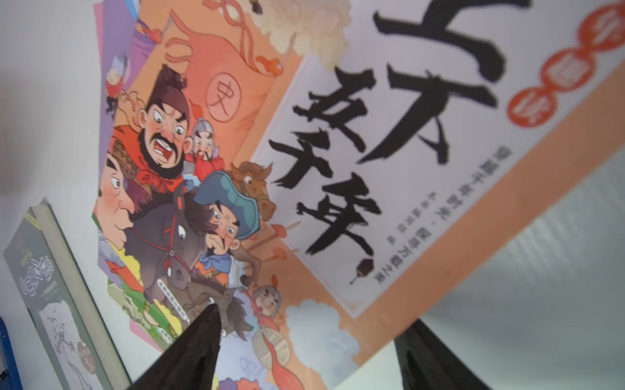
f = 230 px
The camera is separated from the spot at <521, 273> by eighty-two millimetres.
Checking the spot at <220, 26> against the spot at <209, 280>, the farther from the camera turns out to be the spot at <209, 280>.
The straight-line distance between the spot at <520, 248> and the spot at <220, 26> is one hundred thirty-seven millimetres.
